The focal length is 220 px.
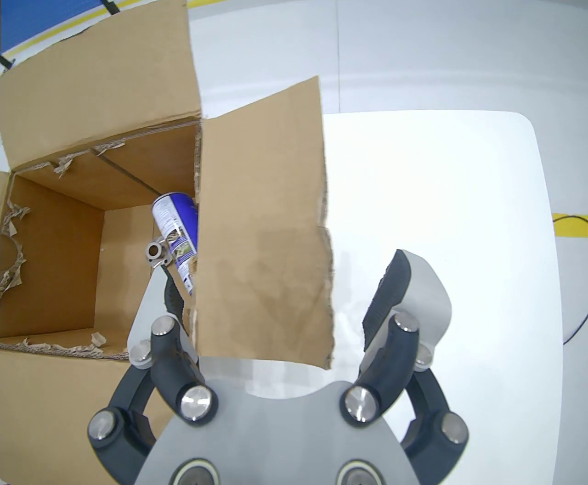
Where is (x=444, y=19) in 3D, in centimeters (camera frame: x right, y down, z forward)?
(78.8, -113.1, 103.4)

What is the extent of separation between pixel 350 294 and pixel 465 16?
1641mm

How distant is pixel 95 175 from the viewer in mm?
286

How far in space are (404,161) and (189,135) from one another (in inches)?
12.21

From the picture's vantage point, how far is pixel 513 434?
0.836 feet

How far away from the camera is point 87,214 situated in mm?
381

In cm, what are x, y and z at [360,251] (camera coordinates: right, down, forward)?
(10.3, 2.2, 33.2)

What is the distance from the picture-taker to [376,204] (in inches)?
13.47

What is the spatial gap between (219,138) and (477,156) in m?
0.38

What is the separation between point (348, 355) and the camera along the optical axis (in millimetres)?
308

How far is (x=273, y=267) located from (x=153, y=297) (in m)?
0.09

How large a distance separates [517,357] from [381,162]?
0.33m

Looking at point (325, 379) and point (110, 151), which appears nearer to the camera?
point (110, 151)

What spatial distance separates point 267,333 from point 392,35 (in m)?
1.50

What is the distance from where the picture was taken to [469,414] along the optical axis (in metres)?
0.27

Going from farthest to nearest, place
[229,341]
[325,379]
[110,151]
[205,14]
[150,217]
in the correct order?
[205,14] > [150,217] > [325,379] > [110,151] > [229,341]

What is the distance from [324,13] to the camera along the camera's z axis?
1.17m

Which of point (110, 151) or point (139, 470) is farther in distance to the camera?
point (110, 151)

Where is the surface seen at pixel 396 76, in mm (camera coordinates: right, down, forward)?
(479, -741, 982)

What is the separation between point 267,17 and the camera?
122.0 cm

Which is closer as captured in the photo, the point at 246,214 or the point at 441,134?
the point at 246,214

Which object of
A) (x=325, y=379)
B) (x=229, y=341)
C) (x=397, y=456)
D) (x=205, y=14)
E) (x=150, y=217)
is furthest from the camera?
(x=205, y=14)

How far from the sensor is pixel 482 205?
1.043 ft
